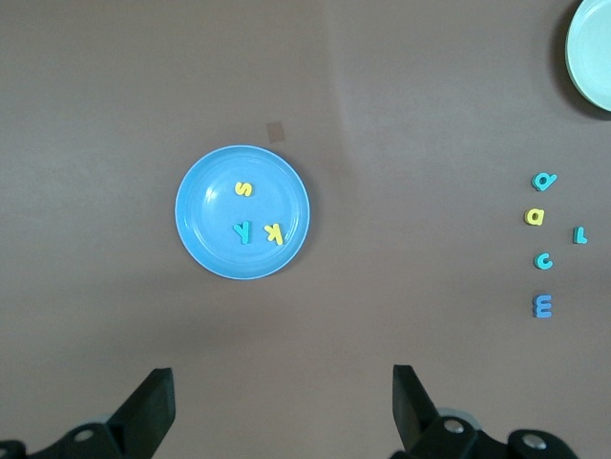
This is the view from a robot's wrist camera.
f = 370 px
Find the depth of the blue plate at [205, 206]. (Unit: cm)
56.0 centimeters.

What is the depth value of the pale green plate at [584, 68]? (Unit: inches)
21.0 inches.

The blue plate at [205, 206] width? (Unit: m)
0.200 meters.

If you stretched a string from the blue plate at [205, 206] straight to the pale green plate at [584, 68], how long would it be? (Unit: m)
0.591 meters.

